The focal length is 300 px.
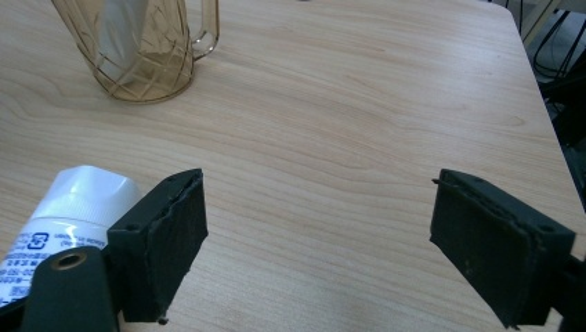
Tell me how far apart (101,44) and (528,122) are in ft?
1.00

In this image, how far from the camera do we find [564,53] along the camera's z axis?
1.37 metres

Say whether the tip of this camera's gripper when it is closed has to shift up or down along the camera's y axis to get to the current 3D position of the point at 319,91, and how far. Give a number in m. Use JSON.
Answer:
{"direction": "up", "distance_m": 0.065}

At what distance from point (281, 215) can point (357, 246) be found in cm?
4.3

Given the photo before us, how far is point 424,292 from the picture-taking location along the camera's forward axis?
0.462ft

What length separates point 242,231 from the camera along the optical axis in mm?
156

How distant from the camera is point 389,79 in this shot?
0.832 ft

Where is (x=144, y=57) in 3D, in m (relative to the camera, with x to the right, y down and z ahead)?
(-0.097, -0.071, 0.195)

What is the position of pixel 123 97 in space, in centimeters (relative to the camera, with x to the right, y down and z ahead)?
(-11.8, -4.8, 21.0)

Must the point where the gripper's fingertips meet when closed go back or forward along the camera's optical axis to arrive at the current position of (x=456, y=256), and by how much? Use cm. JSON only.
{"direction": "back", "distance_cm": 2.5}

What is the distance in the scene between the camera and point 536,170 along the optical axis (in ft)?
0.64

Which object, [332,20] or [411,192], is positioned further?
[332,20]

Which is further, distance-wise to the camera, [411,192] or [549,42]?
[549,42]

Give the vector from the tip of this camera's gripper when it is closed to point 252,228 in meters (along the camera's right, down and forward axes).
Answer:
(-0.030, 0.026, 0.045)

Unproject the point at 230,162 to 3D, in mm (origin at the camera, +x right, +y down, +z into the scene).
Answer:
(-38, -2, 185)

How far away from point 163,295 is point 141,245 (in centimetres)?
1.5

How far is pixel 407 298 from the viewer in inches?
5.47

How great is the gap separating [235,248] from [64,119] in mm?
154

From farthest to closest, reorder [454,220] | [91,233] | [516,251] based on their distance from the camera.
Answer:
[91,233] → [454,220] → [516,251]

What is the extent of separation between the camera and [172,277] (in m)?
0.07

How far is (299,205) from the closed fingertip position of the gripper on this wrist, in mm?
58

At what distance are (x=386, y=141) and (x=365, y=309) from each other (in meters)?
0.11

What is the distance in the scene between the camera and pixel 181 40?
0.20 meters

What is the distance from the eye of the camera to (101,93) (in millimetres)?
220

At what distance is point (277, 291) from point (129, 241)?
9.0 cm

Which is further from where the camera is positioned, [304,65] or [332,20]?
[332,20]

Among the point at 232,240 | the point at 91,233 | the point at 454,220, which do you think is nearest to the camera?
the point at 454,220
